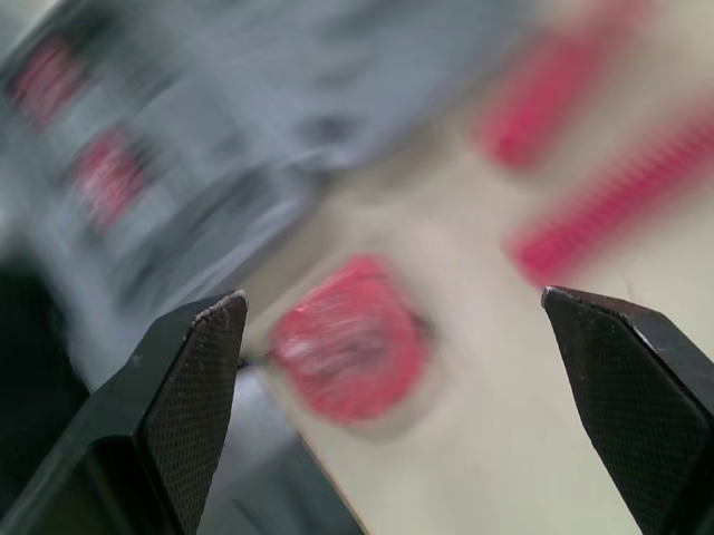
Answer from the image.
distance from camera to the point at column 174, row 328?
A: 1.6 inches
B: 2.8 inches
B
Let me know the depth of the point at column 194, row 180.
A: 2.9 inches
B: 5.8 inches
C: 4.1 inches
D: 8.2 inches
D
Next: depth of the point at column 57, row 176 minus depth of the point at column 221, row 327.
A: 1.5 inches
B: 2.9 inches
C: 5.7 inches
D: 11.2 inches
C
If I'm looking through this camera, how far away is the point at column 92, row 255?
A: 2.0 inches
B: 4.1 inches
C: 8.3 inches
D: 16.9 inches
C
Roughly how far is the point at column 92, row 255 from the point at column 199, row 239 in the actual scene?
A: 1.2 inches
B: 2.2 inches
B
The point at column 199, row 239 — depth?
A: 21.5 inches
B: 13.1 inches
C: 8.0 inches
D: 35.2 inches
C
